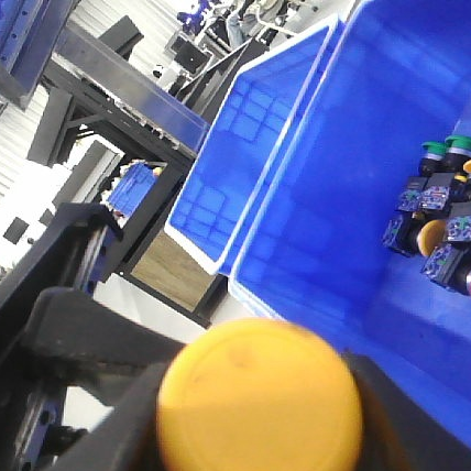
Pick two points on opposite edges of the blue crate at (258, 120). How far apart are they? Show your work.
Actual span ≈ 31.6 cm
Edge pixels: (193, 256), (297, 37)
Span in pixels = √((297 − 193)² + (256 − 37)²) = 242 px
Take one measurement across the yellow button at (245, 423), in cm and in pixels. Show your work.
Actual span ≈ 3.5 cm
Edge pixels: (157, 423), (361, 423)
Span in pixels = 361 − 157 = 204 px
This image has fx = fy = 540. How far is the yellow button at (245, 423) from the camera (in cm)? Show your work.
Depth = focal length × actual span ÷ span in pixels = 540 × 3.5 ÷ 204 = 9.3 cm
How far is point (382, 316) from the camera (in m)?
0.569
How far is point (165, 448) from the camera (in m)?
0.090
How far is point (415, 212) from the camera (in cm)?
54.3
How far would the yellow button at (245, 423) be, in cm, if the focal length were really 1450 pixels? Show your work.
Depth = focal length × actual span ÷ span in pixels = 1450 × 3.5 ÷ 204 = 24.9 cm
